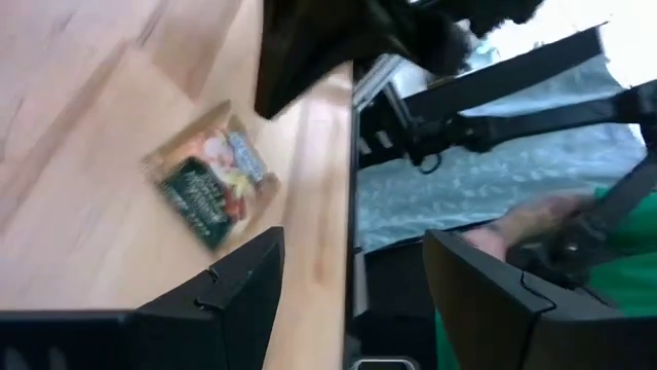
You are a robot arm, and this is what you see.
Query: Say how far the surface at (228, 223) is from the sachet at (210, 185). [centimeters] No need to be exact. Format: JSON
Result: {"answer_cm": 2}
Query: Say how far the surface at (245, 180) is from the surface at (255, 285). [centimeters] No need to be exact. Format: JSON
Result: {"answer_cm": 13}
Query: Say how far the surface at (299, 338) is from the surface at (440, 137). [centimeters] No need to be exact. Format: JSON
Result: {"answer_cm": 50}
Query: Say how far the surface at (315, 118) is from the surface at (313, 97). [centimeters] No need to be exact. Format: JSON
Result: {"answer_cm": 2}
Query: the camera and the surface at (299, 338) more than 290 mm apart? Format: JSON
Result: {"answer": false}
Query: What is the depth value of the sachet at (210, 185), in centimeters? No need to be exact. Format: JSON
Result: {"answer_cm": 17}
